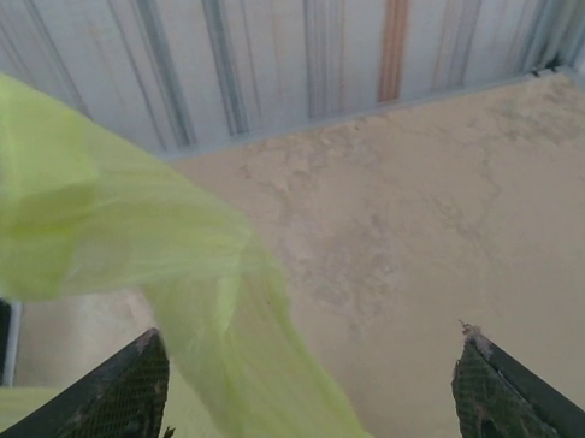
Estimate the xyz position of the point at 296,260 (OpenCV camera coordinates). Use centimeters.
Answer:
(0.5, 4.2, 48.2)

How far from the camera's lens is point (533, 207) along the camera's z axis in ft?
1.643

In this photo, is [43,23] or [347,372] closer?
[347,372]

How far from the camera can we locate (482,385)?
0.267 feet

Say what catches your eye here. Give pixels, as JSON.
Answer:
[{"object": "bag strip", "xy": [240, 311]}]

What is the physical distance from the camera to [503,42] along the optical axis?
664 millimetres

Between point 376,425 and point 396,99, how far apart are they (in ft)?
1.548

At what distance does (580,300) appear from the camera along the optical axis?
0.432m

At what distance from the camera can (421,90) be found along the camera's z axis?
2.275 ft

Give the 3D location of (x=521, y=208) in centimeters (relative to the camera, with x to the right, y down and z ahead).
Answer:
(24.8, -1.1, 50.1)

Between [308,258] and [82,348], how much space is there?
8.87 inches

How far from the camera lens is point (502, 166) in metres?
0.539

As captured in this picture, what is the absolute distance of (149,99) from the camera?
596 mm

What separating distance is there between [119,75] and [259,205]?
0.231 metres

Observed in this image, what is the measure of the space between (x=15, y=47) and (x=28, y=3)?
0.180 feet

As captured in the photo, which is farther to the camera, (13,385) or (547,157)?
(547,157)

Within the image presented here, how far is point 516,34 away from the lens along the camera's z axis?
25.84 inches

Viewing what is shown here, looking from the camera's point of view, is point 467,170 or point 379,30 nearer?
point 467,170
